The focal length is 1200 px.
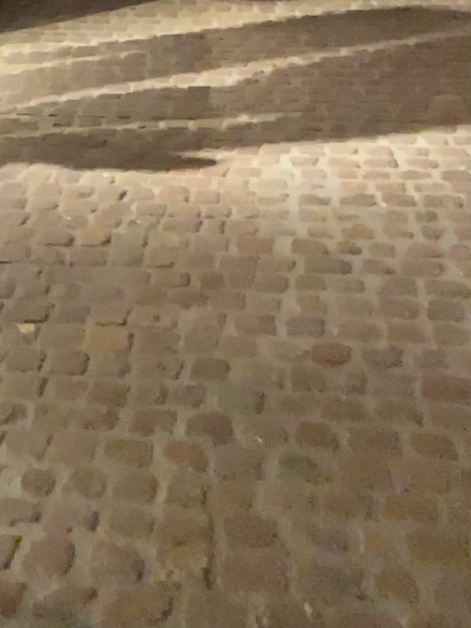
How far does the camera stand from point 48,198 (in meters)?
3.45

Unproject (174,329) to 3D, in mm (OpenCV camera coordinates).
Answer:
(-140, 35, 2758)

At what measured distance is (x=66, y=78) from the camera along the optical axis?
4506mm

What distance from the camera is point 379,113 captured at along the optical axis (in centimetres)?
416

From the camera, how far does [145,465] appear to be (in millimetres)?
2284

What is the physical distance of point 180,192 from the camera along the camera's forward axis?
350cm

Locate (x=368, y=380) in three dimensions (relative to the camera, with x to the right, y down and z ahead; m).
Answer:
(0.28, 0.14, 2.57)

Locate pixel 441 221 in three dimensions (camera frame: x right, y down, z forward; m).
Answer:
(0.56, -0.25, 3.32)

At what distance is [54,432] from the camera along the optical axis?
7.80 feet

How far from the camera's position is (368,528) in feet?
7.00

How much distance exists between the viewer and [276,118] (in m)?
4.11

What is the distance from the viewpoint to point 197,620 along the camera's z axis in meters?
1.91
